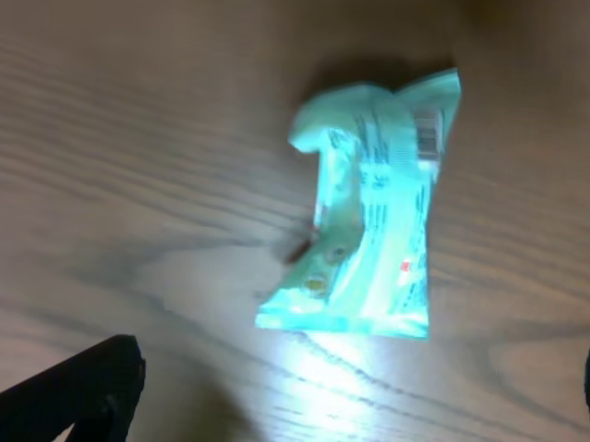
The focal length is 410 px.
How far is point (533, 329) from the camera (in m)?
0.224
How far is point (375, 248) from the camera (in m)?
0.167
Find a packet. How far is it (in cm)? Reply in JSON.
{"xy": [367, 215], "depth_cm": 16.2}
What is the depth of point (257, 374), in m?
0.232
